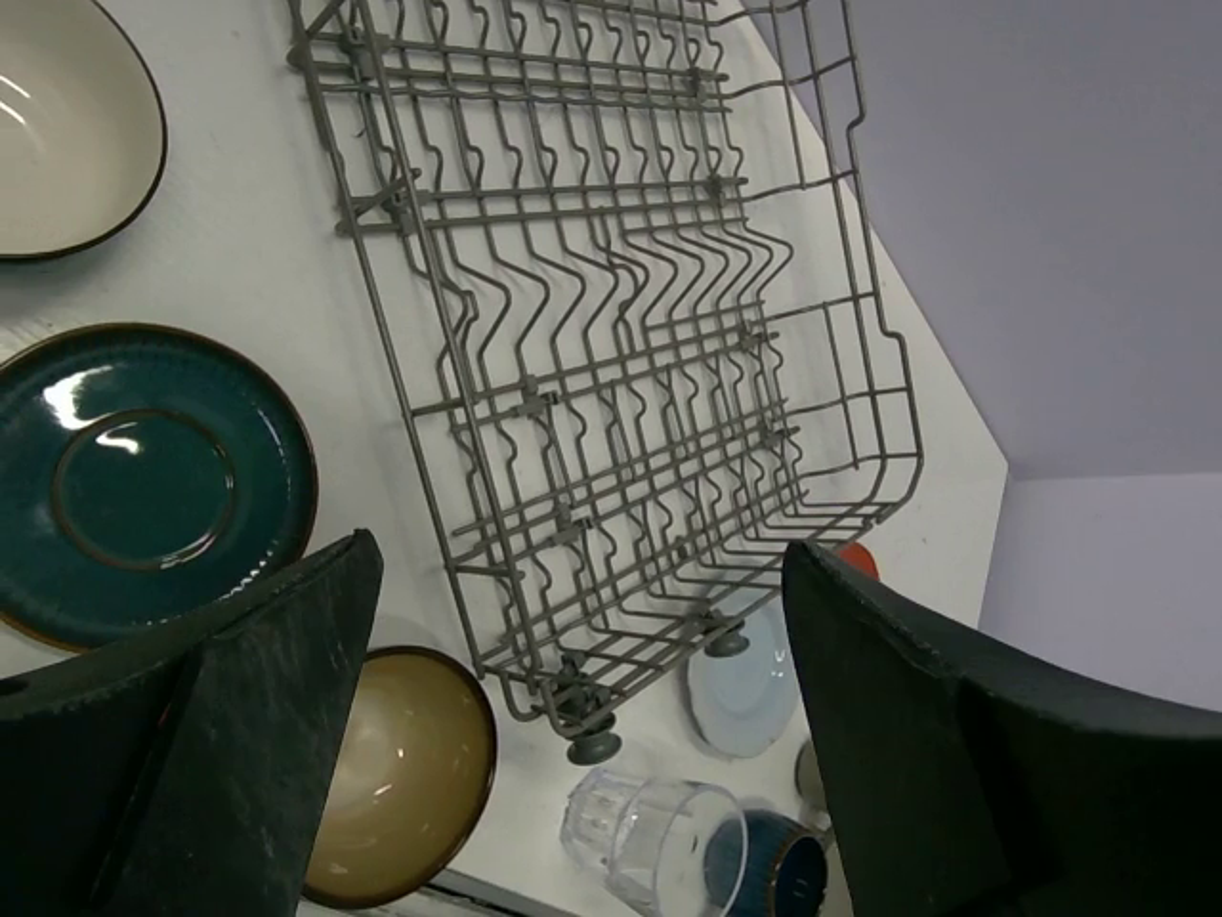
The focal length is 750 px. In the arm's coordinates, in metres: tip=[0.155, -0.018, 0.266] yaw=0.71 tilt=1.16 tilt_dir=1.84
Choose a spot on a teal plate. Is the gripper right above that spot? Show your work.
Teal plate: at (159, 478)
Spot straight below the gripper: (199, 537)
Error right in the image ≈ -0.017 m
Error up in the image ≈ 0.025 m
Image right, in the arm's axes = (cos(yaw), sin(yaw)) = (cos(0.71), sin(0.71)) = (0.758, 0.652)
Image up, in the arm's axes = (-sin(yaw), cos(yaw)) = (-0.652, 0.758)
Move = error right × image right + error up × image up = -0.017 × (0.758, 0.652) + 0.025 × (-0.652, 0.758) = (-0.029, 0.008) m
New position = tip + move = (0.155, -0.018) + (-0.029, 0.008) = (0.126, -0.010) m
Distance to move = √((-0.029)² + 0.008²) = 0.030 m
Lined up (within 0.02 m)? 0.030 ≥ 0.02, so no
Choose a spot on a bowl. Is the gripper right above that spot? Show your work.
Bowl: at (417, 755)
Spot straight below the gripper: (199, 537)
Error right in the image ≈ 0.100 m
Error up in the image ≈ -0.109 m
Image right, in the arm's axes = (cos(yaw), sin(yaw)) = (cos(0.71), sin(0.71)) = (0.758, 0.652)
Image up, in the arm's axes = (-sin(yaw), cos(yaw)) = (-0.652, 0.758)
Move = error right × image right + error up × image up = 0.100 × (0.758, 0.652) + (-0.109) × (-0.652, 0.758) = (0.147, -0.017) m
New position = tip + move = (0.155, -0.018) + (0.147, -0.017) = (0.302, -0.035) m
Distance to move = √(0.147² + (-0.017)²) = 0.148 m
Lined up (within 0.02 m)? 0.148 ≥ 0.02, so no
